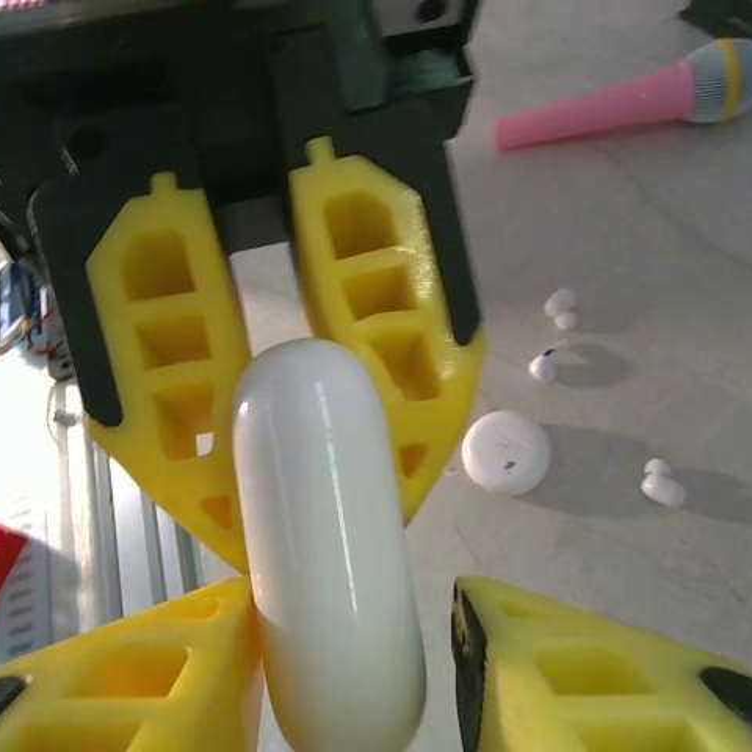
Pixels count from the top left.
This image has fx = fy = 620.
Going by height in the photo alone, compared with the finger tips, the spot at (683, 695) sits lower.
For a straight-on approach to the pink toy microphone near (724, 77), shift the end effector 24 centimeters to the right and 7 centimeters up.
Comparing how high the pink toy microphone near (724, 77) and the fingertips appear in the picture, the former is higher.
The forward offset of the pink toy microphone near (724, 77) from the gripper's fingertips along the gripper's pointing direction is 37 centimeters.
